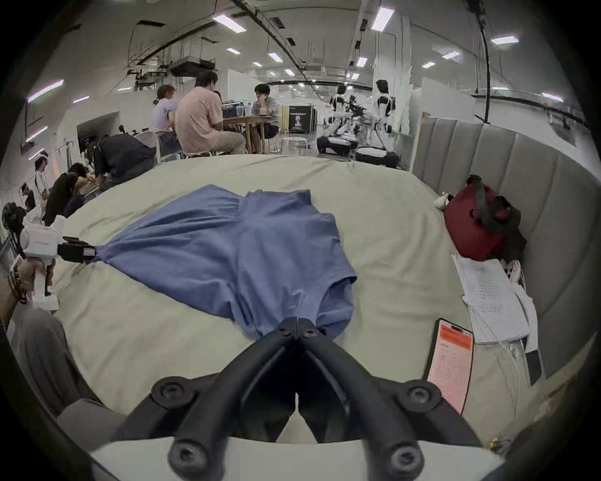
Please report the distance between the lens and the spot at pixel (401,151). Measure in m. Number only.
2.795
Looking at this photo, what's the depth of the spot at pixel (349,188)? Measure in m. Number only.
0.550
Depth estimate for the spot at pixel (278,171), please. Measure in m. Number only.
0.669
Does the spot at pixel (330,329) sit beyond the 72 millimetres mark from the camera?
yes
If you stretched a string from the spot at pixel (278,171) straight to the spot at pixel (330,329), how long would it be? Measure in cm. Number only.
63.1
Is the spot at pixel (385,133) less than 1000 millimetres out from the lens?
no
